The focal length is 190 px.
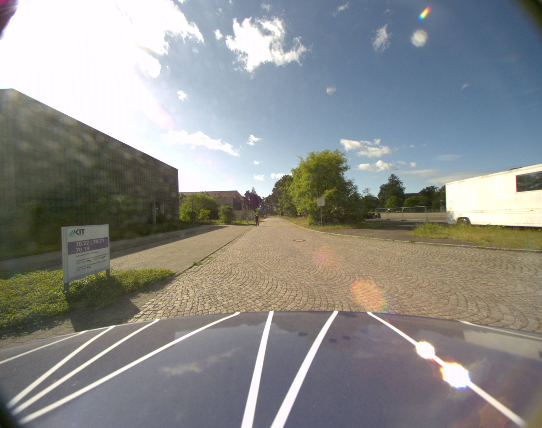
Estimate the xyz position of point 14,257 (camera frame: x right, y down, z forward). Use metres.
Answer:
(-10.05, 1.63, 7.42)

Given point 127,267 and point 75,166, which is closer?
point 127,267

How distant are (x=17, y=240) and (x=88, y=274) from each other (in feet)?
37.5

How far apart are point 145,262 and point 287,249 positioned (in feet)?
19.0

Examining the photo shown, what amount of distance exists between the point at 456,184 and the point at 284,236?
45.2 ft

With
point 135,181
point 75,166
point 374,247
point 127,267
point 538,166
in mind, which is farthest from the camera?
point 135,181

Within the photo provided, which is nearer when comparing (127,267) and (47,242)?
(127,267)

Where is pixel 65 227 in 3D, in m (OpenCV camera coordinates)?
(-13.72, 0.78, 12.64)

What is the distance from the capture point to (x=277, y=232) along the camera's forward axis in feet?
54.8

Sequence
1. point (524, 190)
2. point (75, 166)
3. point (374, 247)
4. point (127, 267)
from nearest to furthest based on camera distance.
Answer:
point (127, 267) → point (374, 247) → point (524, 190) → point (75, 166)

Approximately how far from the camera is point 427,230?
36.8 ft

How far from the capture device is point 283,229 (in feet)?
65.5

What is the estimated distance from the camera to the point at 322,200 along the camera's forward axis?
18.2m

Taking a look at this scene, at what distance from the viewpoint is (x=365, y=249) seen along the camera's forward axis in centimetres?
891

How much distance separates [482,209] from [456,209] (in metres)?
1.80

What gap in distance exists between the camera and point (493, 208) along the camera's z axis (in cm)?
1208

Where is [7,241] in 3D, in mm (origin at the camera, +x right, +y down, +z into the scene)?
(-13919, 1340, 10022)

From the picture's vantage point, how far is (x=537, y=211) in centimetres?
1000

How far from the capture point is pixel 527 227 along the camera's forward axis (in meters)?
10.4

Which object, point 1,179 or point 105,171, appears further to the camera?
point 105,171

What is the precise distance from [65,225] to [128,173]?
40.2 ft

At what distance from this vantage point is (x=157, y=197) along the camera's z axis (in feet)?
94.7

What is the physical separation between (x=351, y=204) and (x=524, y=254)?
1439cm
